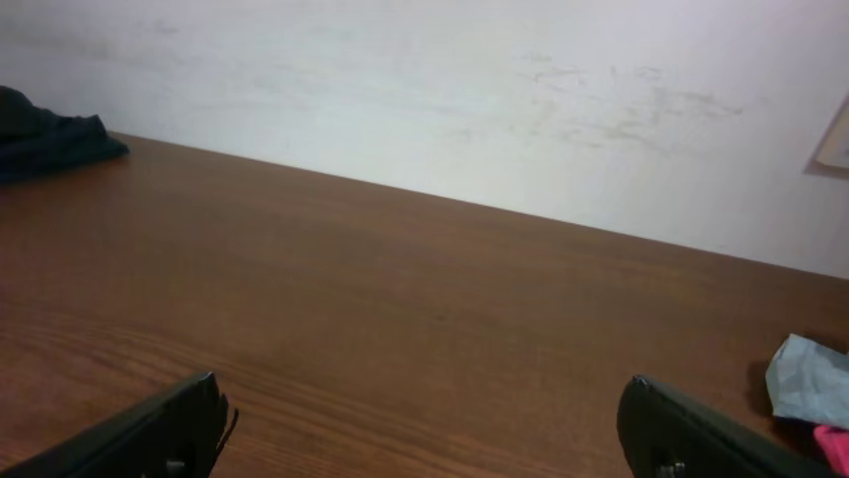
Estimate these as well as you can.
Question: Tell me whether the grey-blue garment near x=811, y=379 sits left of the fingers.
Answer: no

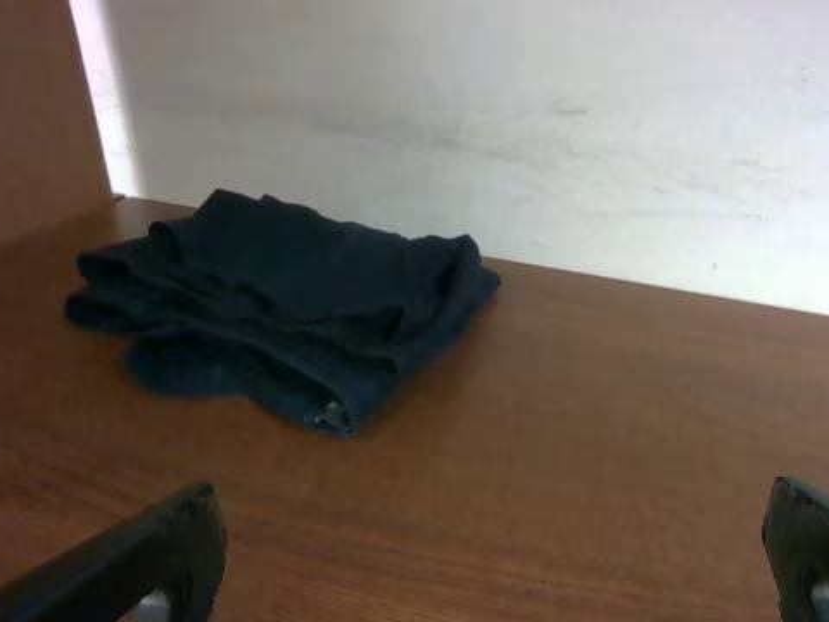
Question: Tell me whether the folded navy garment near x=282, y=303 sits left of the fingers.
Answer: yes

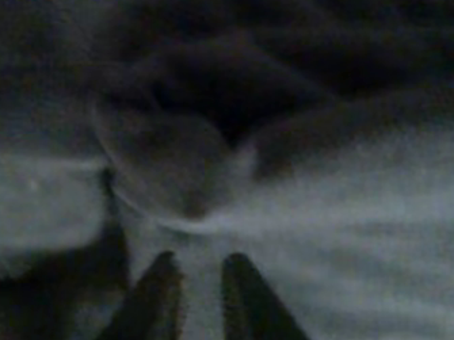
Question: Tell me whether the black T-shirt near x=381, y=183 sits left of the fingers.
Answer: no

